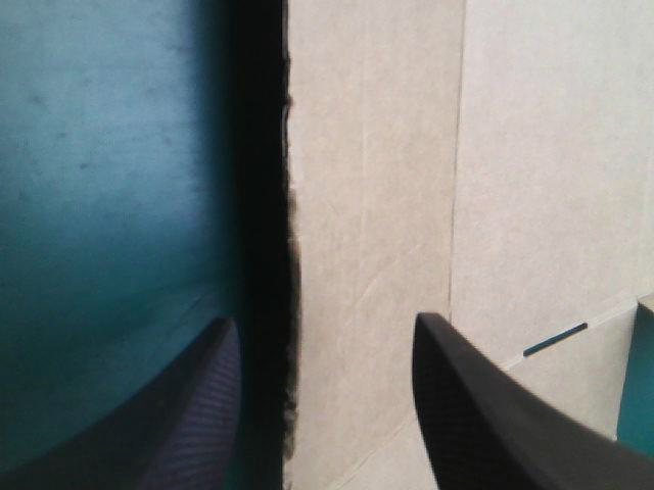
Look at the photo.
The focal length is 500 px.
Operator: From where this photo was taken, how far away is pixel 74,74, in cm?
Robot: 13 centimeters
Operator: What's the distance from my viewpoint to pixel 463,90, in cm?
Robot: 21 centimeters
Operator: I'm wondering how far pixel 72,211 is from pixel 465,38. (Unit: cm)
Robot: 16 centimeters
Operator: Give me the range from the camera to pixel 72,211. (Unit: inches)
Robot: 5 inches
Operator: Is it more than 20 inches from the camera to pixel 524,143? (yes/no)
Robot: No
